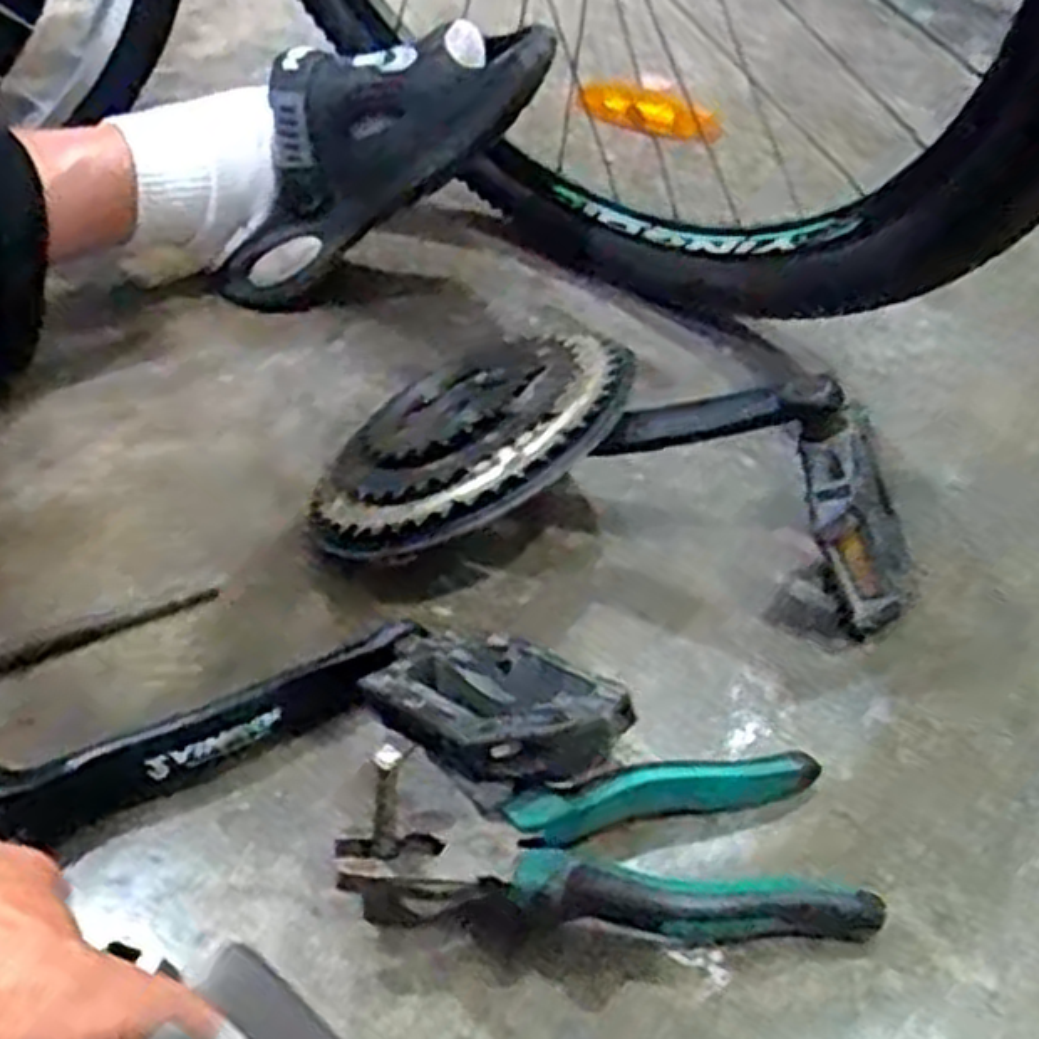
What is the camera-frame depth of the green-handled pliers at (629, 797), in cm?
41.8
